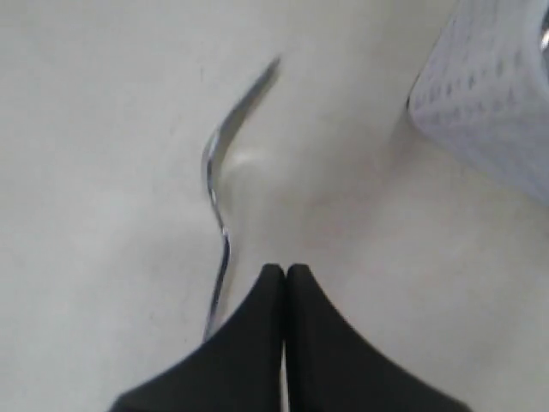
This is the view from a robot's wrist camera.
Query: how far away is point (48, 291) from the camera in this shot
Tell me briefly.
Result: It's roughly 0.164 meters from the lens.
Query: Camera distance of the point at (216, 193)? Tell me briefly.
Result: Depth: 0.166 meters.
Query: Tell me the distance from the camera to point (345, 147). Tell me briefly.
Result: It's roughly 0.168 meters from the lens.
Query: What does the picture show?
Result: It shows a dark gripper above a pale surface with a curved metal utensil on it and part of a whitish, dotted object at the upper right.
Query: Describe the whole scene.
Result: A thin, curved metal utensil lies on a pale, blurry surface. A whitish object with a dotted, possibly perforated side is partly visible at the upper right. The dark tips of a gripper reach in from the bottom edge.
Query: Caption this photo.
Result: Metal utensil on a pale surface
